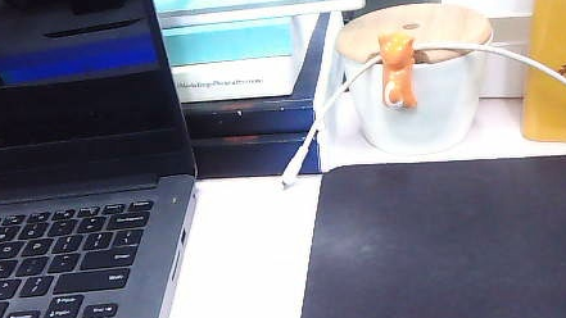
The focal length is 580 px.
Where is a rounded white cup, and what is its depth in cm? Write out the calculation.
Position in the image: (431, 126)
Edge pixels: (358, 115), (477, 98)
Span in pixels = sqrt((477 - 358)^2 + (115 - 98)^2) = 120 px
Physical span ≈ 8.0 cm
Distance from the camera = focal length * physical span / span in pixels = 580 * 8.0 / 120 = 38.7 cm
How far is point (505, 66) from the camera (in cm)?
44.2
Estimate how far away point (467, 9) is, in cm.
40.7
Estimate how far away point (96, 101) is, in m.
0.377
